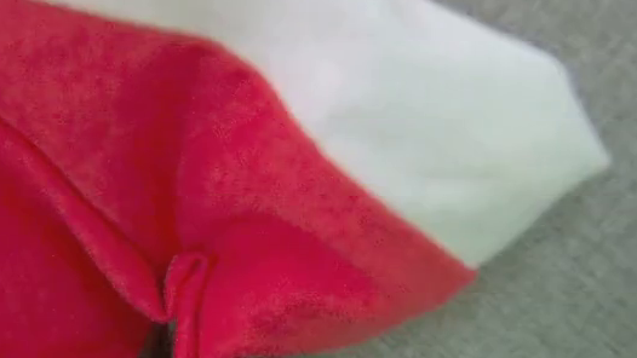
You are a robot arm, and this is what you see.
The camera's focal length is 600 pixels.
depth of the surface at (509,329)
Use inches.
=> Roughly 3.8 inches.
Quick one: depth of the surface at (583,269)? Use inches.
=> Maybe 3.9 inches.
Estimate how far the surface at (503,27) lies from the surface at (619,191) in the physical scene. Use inches.
=> Somewhere around 1.2 inches.
How far would I have to move to get from the surface at (535,307) to the surface at (609,282) in a straight line? Use inches.
=> Best guess: 0.5 inches.
Please compute the straight-line distance between the surface at (509,329) and the surface at (549,10). Use inches.
=> Around 2.0 inches, point to point.
What's the distance to the surface at (503,27) from the camera position? Use inches.
=> 4.0 inches.
